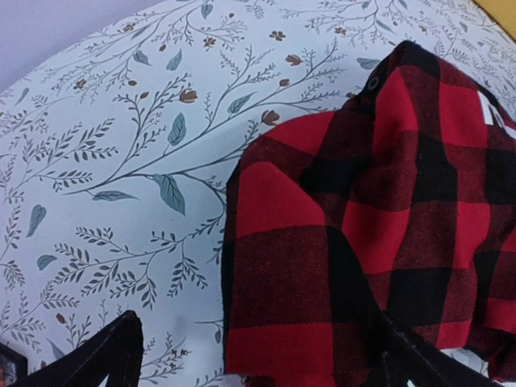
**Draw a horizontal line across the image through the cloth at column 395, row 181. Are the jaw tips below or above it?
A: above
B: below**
B

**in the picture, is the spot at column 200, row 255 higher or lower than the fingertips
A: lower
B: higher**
B

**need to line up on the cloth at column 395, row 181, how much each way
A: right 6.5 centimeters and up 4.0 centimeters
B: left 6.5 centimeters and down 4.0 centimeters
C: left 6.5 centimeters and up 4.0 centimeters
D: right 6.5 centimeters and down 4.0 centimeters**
A

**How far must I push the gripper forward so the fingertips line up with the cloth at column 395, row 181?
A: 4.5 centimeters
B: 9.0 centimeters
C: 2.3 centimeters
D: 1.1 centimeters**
A

